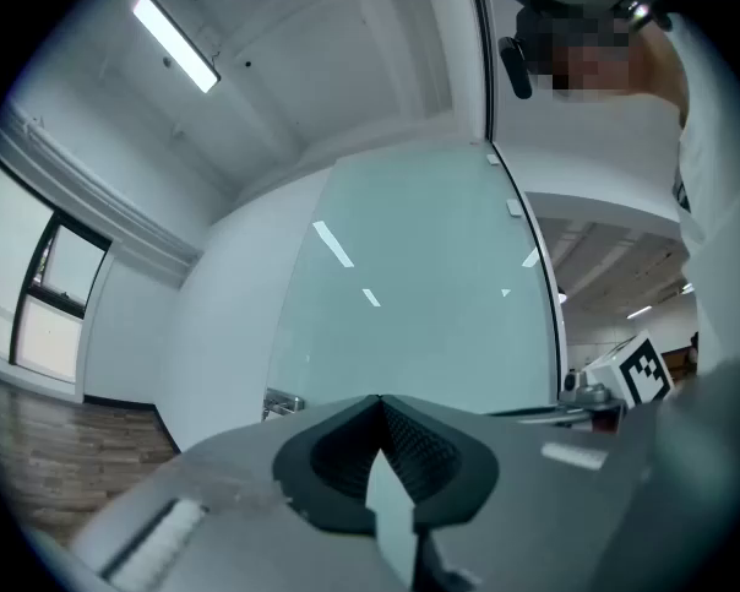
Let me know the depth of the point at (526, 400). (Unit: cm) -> around 33 centimeters
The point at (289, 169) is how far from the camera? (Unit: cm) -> around 176 centimeters
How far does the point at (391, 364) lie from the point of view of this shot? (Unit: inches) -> around 19 inches
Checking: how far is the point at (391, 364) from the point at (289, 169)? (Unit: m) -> around 2.27 meters
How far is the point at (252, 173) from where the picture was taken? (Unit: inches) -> around 79 inches
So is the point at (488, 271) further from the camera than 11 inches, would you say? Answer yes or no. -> yes
